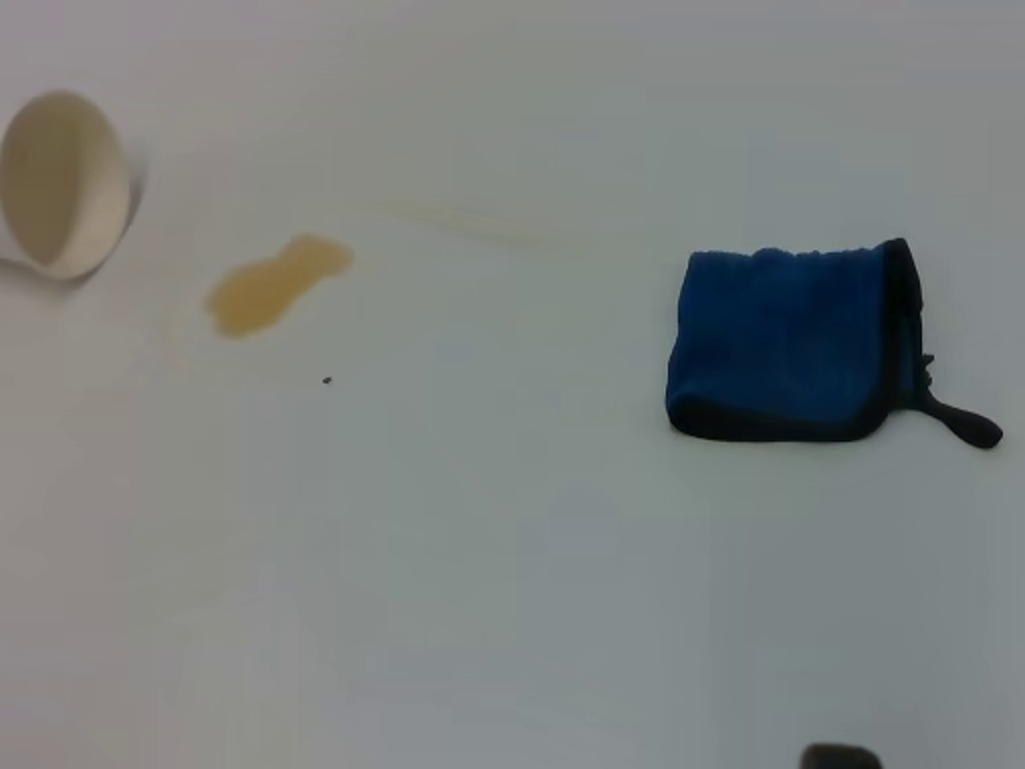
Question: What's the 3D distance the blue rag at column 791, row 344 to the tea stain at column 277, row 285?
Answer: about 26.3 cm

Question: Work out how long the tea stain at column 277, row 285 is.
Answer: about 7.8 cm

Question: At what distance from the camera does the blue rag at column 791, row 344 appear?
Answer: about 58.6 cm

